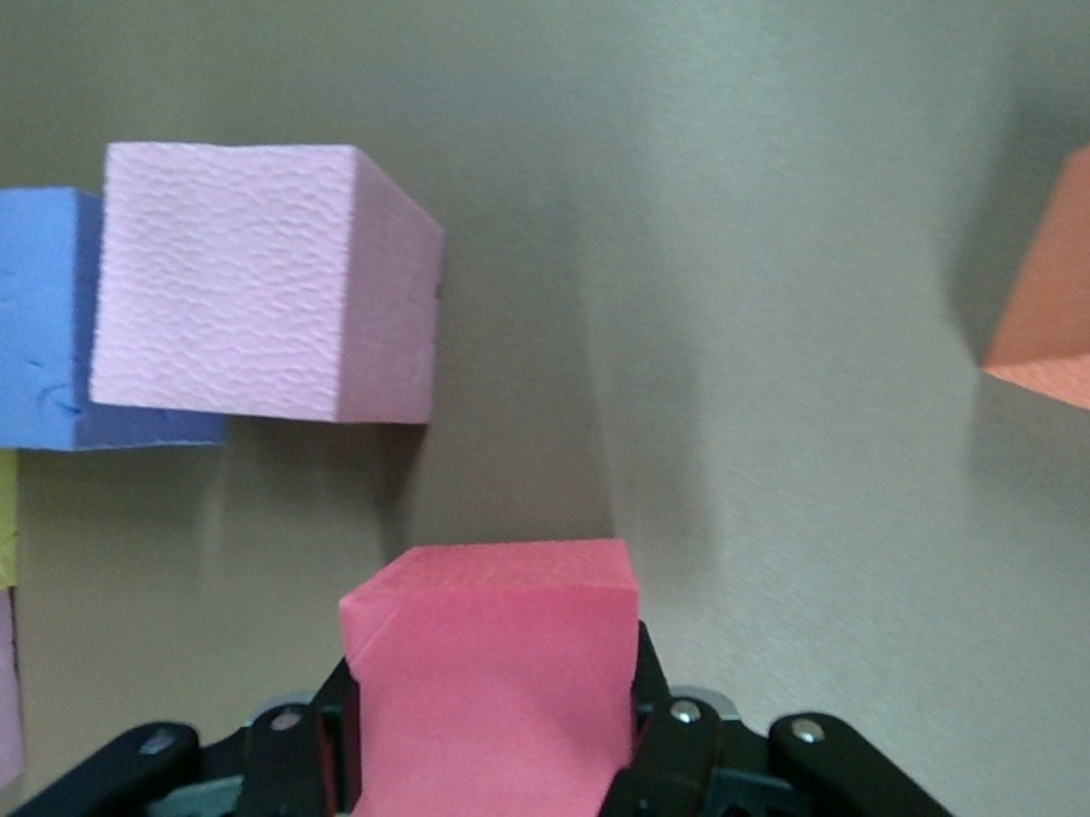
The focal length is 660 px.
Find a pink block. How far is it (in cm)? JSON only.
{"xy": [269, 273], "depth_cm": 14.1}
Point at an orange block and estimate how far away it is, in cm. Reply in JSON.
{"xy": [1039, 353], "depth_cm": 15.6}
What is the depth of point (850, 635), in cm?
18.3
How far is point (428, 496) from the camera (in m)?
0.20
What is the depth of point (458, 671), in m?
0.12
